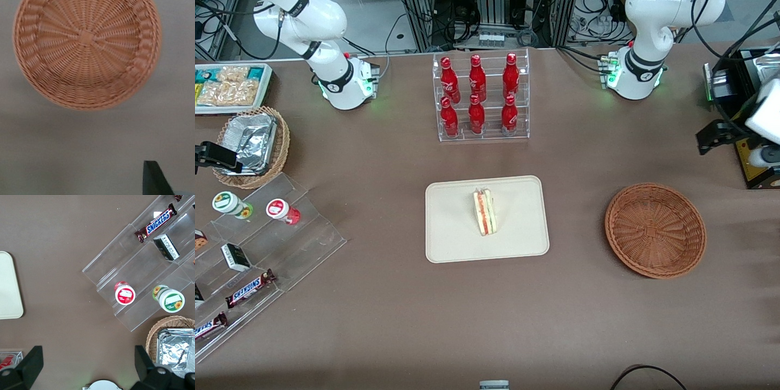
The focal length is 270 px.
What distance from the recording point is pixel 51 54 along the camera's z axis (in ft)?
1.887

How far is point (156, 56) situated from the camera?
0.524 meters

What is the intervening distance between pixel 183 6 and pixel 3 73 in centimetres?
42.3

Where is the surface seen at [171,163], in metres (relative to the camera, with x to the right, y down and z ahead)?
(0.176, 0.158, 0.658)

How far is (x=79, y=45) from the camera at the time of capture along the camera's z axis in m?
0.570

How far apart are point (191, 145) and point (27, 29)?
457 mm

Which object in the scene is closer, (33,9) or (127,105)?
(33,9)

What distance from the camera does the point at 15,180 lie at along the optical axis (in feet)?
2.233

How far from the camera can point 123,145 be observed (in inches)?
25.48

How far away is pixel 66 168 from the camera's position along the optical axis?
2.191 ft

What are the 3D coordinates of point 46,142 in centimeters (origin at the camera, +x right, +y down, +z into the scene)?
(-12.4, 10.8, 64.8)

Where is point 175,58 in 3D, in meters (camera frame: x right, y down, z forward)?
(0.170, -0.085, 0.584)

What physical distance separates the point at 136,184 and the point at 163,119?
18.1 cm

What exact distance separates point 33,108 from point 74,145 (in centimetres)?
13.3

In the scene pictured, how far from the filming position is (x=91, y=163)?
2.174ft

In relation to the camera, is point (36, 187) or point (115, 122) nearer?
point (115, 122)

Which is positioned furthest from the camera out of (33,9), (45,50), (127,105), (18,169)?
(18,169)

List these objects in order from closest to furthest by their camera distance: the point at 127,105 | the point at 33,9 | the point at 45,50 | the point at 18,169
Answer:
the point at 33,9, the point at 45,50, the point at 127,105, the point at 18,169

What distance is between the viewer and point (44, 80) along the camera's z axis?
0.568m

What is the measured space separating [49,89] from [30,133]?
14.2cm

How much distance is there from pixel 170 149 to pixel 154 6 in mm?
338

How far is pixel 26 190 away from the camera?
0.688m
